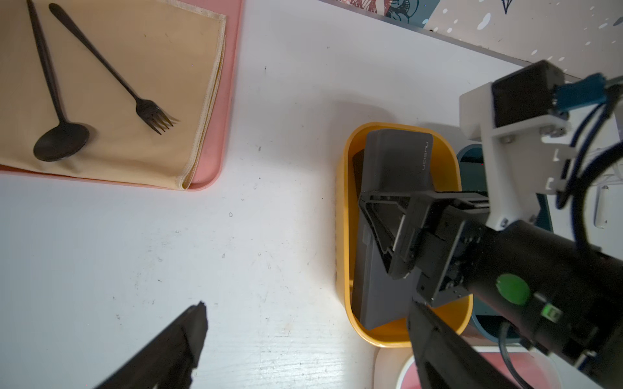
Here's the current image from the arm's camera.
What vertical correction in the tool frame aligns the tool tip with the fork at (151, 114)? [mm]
44 millimeters up
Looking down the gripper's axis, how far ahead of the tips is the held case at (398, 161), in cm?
~13.7 centimeters
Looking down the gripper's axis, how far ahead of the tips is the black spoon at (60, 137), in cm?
~17.7 centimeters
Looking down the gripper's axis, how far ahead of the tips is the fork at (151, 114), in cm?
~22.0 centimeters
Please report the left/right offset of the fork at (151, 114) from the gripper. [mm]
194 millimeters left
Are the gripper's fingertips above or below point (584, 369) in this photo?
Above
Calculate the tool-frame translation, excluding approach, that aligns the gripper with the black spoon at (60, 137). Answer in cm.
27.3 centimeters left, 2.8 centimeters up
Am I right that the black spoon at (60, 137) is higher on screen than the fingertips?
Yes
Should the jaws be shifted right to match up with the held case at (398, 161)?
Yes
